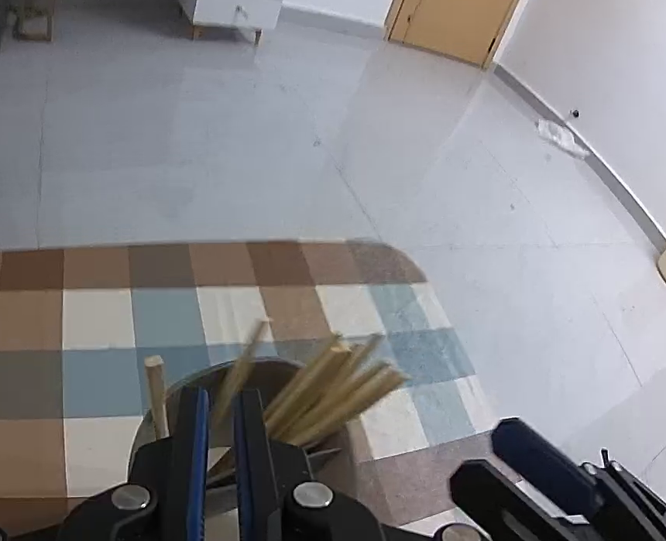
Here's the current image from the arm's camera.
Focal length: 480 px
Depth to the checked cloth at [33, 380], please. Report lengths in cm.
31 cm
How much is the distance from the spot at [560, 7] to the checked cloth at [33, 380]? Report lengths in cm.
315 cm
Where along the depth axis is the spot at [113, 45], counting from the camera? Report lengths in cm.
141 cm
